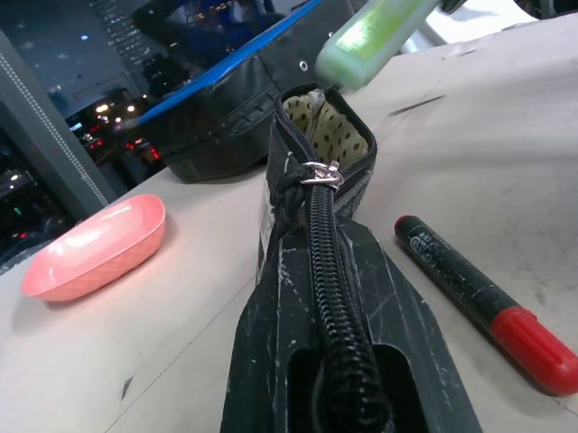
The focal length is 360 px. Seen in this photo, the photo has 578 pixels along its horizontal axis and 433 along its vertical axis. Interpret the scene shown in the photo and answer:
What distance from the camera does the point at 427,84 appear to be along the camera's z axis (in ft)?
1.566

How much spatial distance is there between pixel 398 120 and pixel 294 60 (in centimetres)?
15.1

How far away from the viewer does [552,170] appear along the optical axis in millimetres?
230

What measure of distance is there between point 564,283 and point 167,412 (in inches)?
8.26

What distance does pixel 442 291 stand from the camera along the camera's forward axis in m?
0.188

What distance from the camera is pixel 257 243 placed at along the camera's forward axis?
30.5 cm

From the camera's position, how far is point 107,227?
411 millimetres

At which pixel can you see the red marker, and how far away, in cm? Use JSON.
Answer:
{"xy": [479, 292], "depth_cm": 16.0}

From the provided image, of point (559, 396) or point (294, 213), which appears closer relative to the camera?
point (294, 213)

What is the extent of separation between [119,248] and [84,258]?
36 mm

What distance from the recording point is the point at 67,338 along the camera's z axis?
294 millimetres

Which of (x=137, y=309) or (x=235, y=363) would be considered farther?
(x=137, y=309)

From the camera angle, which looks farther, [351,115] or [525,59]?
[525,59]

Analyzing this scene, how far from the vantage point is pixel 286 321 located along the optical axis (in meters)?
0.061

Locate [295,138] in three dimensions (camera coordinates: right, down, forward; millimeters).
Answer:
(2, -27, 112)

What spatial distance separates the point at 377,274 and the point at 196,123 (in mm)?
384

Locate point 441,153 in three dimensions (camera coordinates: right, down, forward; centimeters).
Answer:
(13.3, -6.0, 30.7)

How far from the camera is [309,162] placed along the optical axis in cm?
9.7
